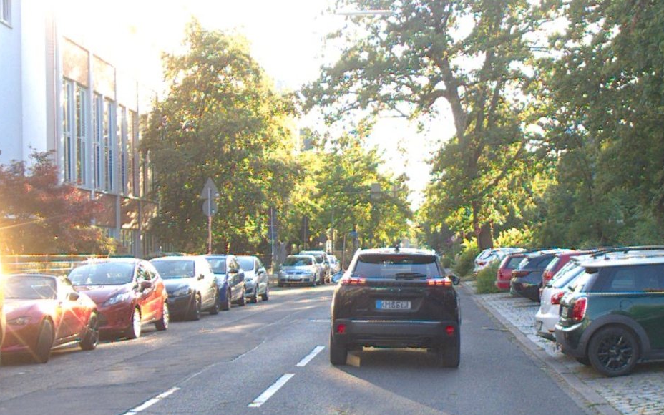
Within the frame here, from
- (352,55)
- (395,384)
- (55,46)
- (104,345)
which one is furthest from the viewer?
(352,55)

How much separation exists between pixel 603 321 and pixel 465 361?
1.89m

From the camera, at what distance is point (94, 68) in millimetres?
55303

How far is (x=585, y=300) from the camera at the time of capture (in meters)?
14.6

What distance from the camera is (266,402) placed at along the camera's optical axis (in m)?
11.5

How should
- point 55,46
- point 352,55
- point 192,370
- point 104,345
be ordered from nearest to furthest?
1. point 192,370
2. point 104,345
3. point 55,46
4. point 352,55

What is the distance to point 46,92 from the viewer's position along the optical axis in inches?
1955

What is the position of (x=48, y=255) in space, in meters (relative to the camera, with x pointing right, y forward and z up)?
(-8.51, 34.90, -1.38)

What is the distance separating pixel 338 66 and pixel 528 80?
1060cm

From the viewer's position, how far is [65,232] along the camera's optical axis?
1452 inches

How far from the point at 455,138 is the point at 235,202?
14.5 m

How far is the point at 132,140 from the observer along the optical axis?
62821mm

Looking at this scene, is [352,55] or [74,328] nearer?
[74,328]

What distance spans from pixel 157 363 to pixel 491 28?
158ft

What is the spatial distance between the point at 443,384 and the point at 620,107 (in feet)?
70.0

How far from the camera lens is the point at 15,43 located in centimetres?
4889

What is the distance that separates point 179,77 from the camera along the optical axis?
61293 mm

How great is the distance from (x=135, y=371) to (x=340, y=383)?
2923 mm

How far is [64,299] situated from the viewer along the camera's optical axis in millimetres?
18199

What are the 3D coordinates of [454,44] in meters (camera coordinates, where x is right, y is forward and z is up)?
(6.66, 63.04, 8.43)

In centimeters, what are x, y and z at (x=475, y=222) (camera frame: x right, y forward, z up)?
(791, 6339, -78)

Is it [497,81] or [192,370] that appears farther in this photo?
[497,81]

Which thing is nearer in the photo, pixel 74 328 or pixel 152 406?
pixel 152 406
